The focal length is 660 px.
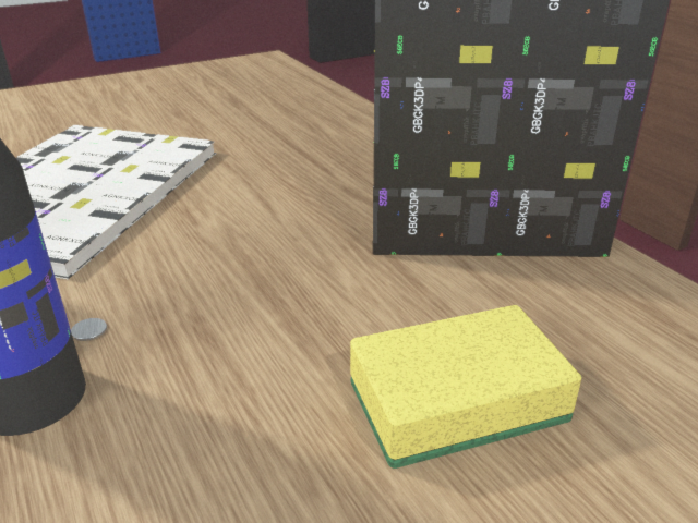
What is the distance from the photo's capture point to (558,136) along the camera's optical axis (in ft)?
1.512

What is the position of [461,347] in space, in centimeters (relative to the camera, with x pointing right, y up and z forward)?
(6.3, -4.8, 37.1)

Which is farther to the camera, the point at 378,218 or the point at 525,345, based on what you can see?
the point at 378,218

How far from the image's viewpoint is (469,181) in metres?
0.482

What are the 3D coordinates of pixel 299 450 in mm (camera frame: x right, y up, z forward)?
(-26, -100, 353)

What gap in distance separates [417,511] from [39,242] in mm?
229

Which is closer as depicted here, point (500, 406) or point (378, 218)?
point (500, 406)

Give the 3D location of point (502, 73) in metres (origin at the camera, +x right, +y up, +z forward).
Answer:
(0.102, 0.125, 0.439)

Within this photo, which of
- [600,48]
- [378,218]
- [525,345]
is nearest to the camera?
[525,345]

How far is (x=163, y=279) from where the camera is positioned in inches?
19.39

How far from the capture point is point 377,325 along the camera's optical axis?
443mm

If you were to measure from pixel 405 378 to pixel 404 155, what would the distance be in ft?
0.607

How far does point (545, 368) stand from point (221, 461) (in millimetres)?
178

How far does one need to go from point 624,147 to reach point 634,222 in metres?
1.415

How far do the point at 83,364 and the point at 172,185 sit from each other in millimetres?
246

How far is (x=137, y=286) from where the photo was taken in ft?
1.593

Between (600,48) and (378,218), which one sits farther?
(378,218)

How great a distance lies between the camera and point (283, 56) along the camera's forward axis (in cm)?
100.3

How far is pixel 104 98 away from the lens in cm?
84.0

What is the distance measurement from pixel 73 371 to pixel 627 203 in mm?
1665

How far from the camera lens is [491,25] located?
42.3 centimetres

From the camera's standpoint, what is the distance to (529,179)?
0.479m

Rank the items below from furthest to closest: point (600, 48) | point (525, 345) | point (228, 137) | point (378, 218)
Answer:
point (228, 137) → point (378, 218) → point (600, 48) → point (525, 345)
